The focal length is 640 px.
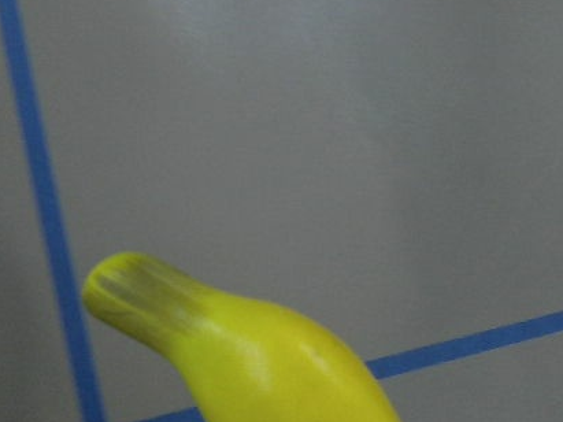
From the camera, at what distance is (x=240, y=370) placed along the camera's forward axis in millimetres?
142

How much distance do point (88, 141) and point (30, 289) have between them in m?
0.07

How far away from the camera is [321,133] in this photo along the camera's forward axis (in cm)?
33.4

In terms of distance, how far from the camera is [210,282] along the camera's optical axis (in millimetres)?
303

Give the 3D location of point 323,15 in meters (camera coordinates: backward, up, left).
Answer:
(-0.351, 0.107, -0.023)

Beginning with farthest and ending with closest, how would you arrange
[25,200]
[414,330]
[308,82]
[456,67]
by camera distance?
[456,67]
[308,82]
[414,330]
[25,200]

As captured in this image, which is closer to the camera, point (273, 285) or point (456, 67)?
point (273, 285)

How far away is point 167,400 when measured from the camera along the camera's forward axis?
0.938 feet

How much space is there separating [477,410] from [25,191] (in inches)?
9.58

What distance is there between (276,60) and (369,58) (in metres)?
0.05

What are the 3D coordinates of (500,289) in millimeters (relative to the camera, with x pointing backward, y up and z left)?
(-335, -42, -117)

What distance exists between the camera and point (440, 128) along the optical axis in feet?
1.15

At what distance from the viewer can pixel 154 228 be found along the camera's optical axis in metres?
0.30

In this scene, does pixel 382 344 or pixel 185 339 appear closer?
pixel 185 339

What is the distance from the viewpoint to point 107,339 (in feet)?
0.94

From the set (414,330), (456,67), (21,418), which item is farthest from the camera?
(456,67)

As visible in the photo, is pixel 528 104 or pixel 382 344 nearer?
pixel 382 344

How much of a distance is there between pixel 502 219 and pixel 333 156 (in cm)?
10.0

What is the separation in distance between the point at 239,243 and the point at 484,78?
17.3 centimetres

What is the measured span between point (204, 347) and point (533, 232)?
9.99 inches

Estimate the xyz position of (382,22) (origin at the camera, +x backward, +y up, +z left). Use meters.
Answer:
(-0.358, 0.105, -0.057)

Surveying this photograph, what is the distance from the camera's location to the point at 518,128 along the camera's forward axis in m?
0.36

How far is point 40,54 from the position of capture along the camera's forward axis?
1.023ft
